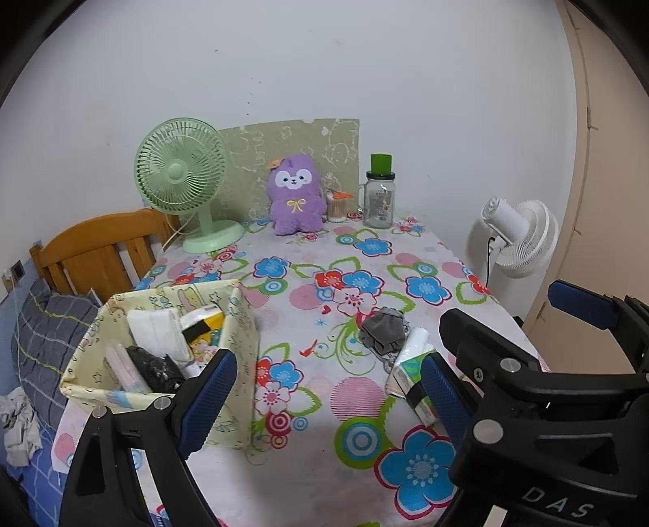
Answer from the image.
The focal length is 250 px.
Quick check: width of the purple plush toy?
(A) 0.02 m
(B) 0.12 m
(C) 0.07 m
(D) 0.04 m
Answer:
B
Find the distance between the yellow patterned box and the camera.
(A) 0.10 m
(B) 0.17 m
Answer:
B
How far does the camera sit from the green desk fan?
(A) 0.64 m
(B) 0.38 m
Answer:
B
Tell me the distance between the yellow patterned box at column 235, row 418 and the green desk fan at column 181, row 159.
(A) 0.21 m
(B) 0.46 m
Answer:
B
